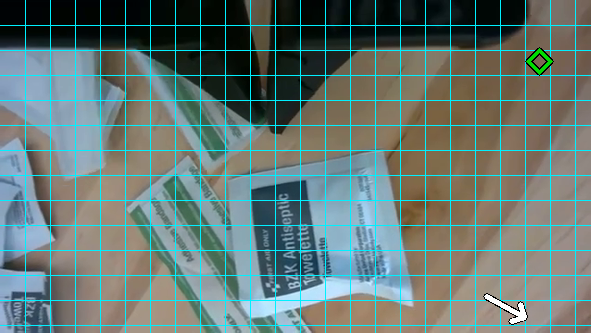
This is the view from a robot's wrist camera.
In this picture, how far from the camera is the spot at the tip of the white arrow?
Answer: 6.9 centimeters
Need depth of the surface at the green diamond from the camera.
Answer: 7.3 centimeters
